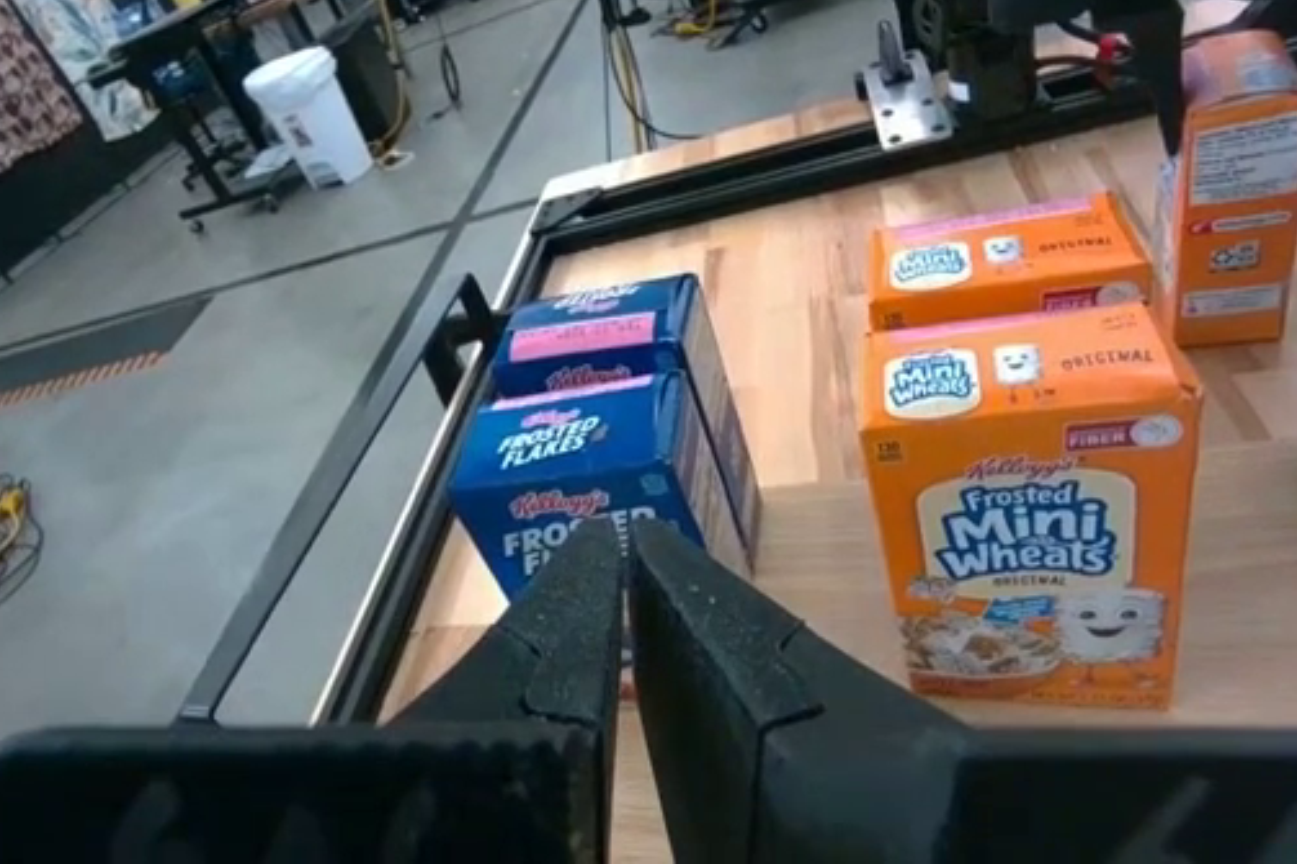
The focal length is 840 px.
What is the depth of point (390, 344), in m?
2.680
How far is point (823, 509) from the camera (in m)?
0.354
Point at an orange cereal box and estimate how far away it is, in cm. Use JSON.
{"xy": [1236, 179], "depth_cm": 35.4}
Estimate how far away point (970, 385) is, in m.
0.205
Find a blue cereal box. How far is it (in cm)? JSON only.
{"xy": [581, 452], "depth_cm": 24.4}
